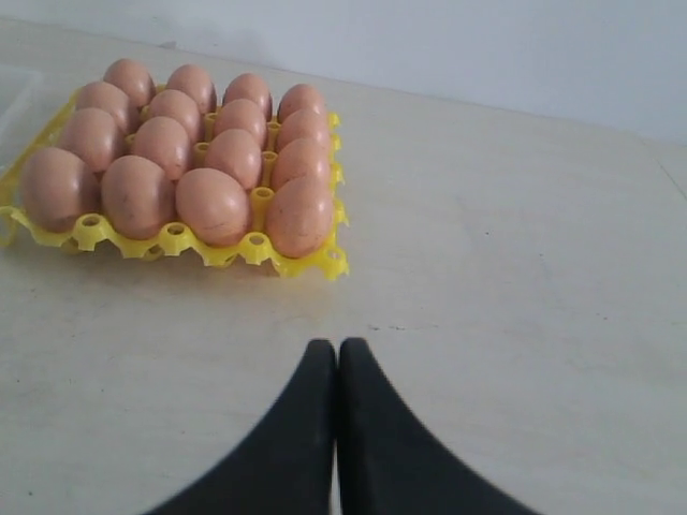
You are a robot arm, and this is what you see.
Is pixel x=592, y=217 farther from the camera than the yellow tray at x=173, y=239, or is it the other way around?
pixel x=592, y=217
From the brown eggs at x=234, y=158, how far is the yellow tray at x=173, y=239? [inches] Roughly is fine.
roughly 3 inches
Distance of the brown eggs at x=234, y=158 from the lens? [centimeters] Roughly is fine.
roughly 36 centimeters
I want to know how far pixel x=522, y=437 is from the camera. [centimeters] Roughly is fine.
roughly 31 centimeters
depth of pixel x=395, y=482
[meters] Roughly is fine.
roughly 0.07 meters
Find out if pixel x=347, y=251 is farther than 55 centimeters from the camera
no
